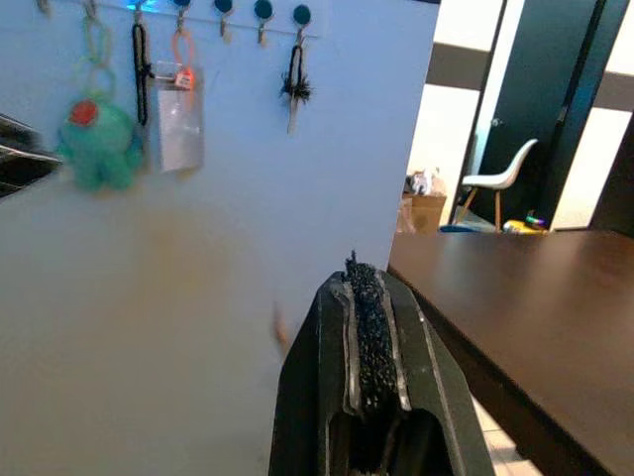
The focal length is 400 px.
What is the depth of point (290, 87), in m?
0.426
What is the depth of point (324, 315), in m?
0.083
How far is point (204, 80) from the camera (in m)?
0.400
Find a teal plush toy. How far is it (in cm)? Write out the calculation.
Position in the image: (100, 146)
Edge pixels: (100, 100), (100, 187)
Size in pixels = 187 - 100 = 87 px
Real size ≈ 8.5 cm
Distance = focal length × real size / size in pixels = 400 × 8.5 / 87 = 39.1 cm
